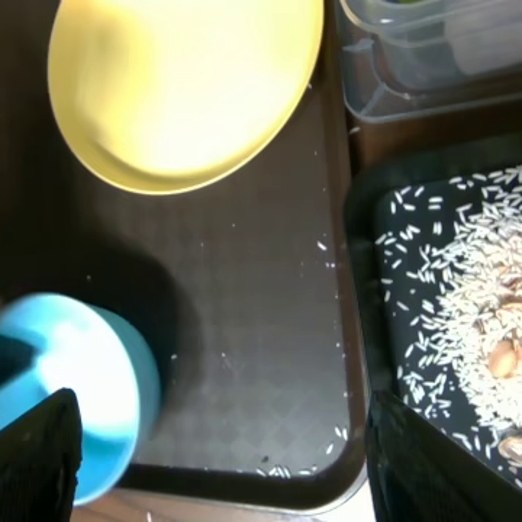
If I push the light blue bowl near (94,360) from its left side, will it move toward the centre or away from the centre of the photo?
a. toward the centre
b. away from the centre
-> a.
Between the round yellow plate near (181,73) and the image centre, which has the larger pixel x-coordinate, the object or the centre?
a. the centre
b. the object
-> a.
